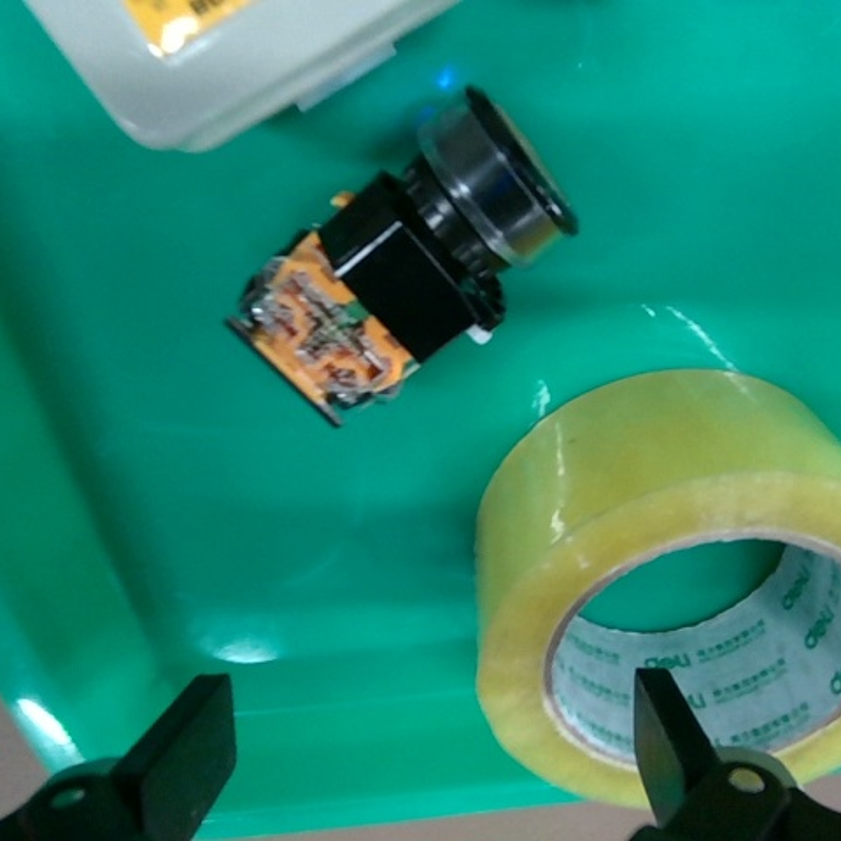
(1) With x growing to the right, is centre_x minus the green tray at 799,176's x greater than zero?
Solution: No.
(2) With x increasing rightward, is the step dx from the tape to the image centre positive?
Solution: No.
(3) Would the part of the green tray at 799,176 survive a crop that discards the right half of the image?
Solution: No.
